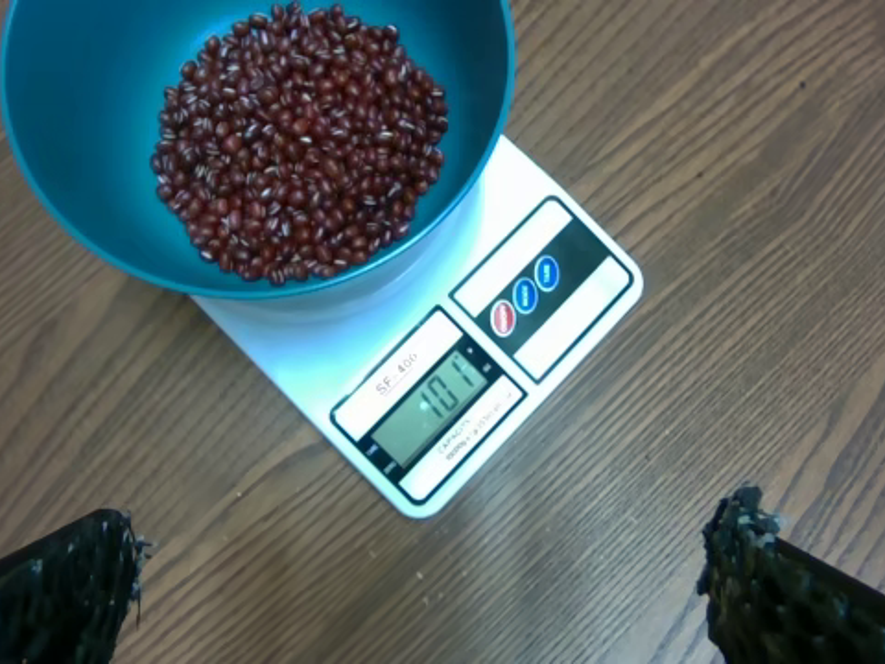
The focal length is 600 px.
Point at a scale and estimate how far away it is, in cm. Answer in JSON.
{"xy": [415, 356], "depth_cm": 25.9}
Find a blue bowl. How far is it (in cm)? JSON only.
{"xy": [96, 54], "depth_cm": 22.8}
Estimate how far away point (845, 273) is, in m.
0.29
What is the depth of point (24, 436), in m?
0.27
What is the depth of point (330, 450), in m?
0.27
